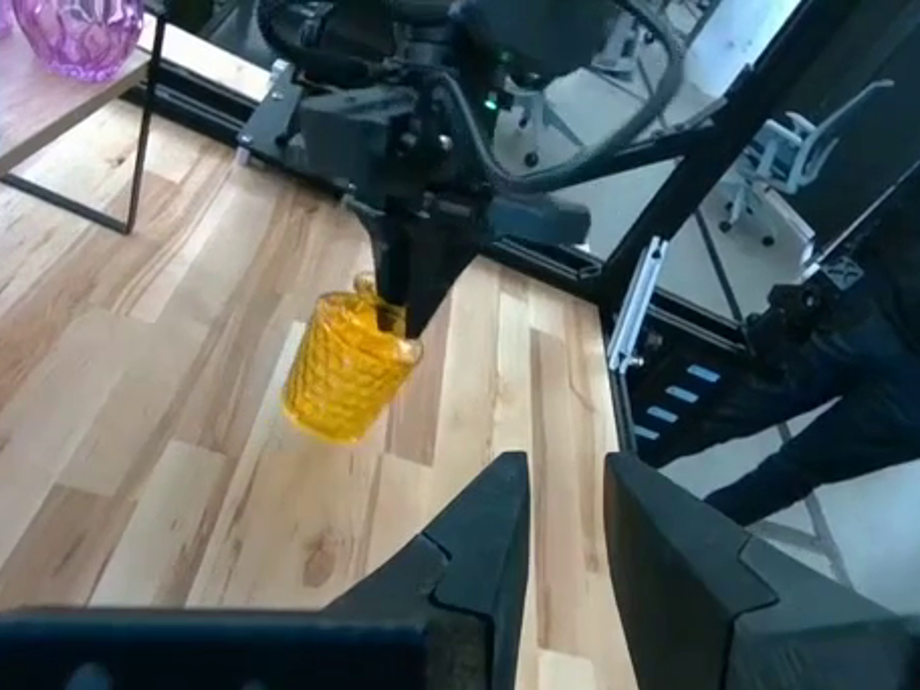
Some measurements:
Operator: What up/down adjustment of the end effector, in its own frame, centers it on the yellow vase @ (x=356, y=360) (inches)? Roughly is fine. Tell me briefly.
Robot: The gripper should go 3 inches down.
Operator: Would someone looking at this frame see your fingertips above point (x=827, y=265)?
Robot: No.
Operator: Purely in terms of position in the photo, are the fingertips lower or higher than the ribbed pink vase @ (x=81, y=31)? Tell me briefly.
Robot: In the photo, the fingertips appear lower than the ribbed pink vase @ (x=81, y=31).
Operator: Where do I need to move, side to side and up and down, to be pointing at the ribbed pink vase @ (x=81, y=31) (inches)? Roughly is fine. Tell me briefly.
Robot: Go 10 inches to the left and 4 inches up.
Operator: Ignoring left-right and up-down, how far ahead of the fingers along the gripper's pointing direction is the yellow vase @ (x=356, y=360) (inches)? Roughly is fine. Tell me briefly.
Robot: About 10 inches.
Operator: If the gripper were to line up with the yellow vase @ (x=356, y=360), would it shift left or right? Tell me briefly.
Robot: From what I can see, left.
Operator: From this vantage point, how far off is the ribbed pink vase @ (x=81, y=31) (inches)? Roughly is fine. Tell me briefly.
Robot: Maybe 14 inches.
